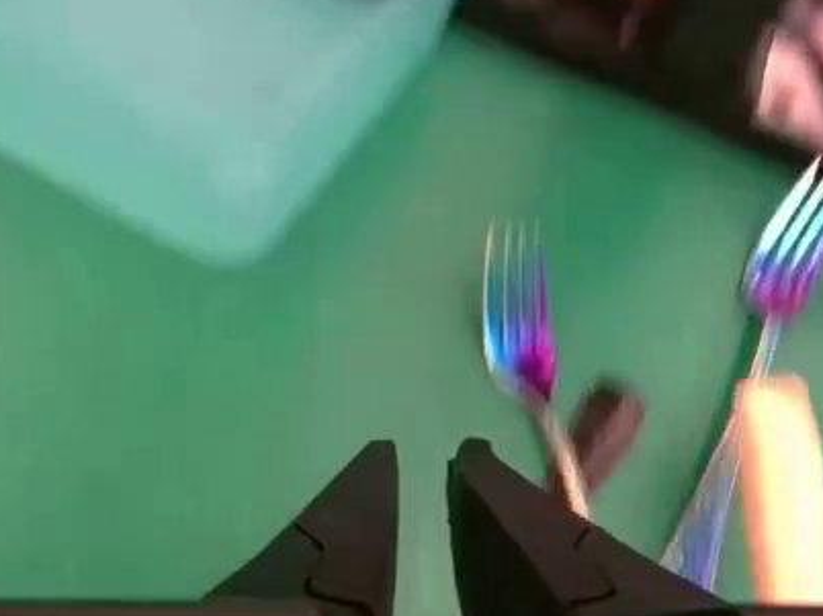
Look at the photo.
What direction, left or right, puts the gripper in line with the cream handle at (785, 488)?
Right.

Can you see if the rainbow fork at (525, 342) is left of the fingertips? Return a boolean.
False

